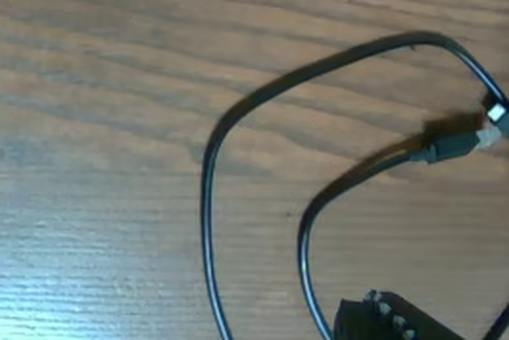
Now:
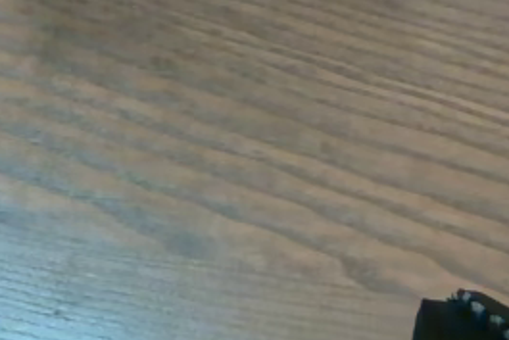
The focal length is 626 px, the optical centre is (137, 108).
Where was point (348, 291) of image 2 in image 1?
[198, 177]
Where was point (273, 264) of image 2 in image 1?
[116, 160]
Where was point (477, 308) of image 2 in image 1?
on the gripper
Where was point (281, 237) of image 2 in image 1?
[121, 131]
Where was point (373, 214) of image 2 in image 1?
[215, 96]
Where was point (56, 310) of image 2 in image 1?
out of view
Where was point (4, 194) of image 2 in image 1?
out of view
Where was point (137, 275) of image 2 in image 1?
out of view
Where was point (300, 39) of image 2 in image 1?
out of view
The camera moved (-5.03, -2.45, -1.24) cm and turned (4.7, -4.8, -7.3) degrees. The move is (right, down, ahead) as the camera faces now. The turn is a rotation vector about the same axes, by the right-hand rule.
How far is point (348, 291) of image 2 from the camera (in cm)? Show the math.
Match in image 1: (198, 177)
Lens distortion: small
With the camera's turn undone = (198, 177) rotated by (-4.7, 4.8, 7.3) degrees = (240, 241)
Shift in x = 240 - 348 = -108 px
Pixels from centre = 240 - 137 = 103 px
Depth = (focal length · move right - pixels from centre · move ahead) / shift = (626 · (-5.03) - 103 · (-1.24)) / (-108) = (-3148.78 - (-127.72)) / (-108) = -3021.06 / (-108) = 28.0 cm
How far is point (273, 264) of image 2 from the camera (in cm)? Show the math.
Match in image 1: (116, 160)
Lens distortion: small
With the camera's turn undone = (116, 160) rotated by (-4.7, 4.8, 7.3) degrees = (159, 212)
Shift in x = 159 - 273 = -114 px
Pixels from centre = 159 - 137 = 22 px
Depth = (focal length · move right - pixels from centre · move ahead) / shift = (626 · (-5.03) - 22 · (-1.24)) / (-114) = (-3148.78 - (-27.28)) / (-114) = -3121.5 / (-114) = 27.4 cm
